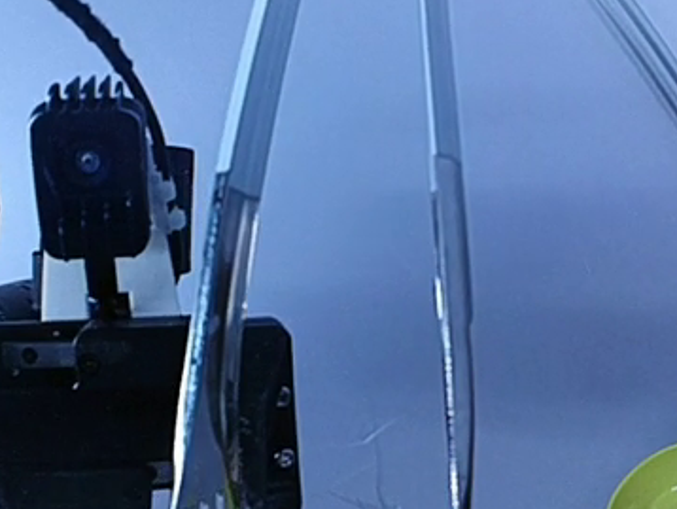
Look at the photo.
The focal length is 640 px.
Pixel column 159, row 326 is at a depth of 0.20 metres.
distance from pixel column 167, row 80 to pixel column 615, row 475 is roughly 0.59 metres
The range from the camera to pixel column 596, row 273 is 0.61 metres.
Between pixel column 167, row 80 and pixel column 80, row 477, the nearer to the camera turns out to be pixel column 80, row 477.
From the viewpoint of this photo, pixel column 615, row 475 is 0.60 metres away.
Pixel column 80, row 477 lies at a distance from pixel column 159, row 326 of about 0.06 metres.
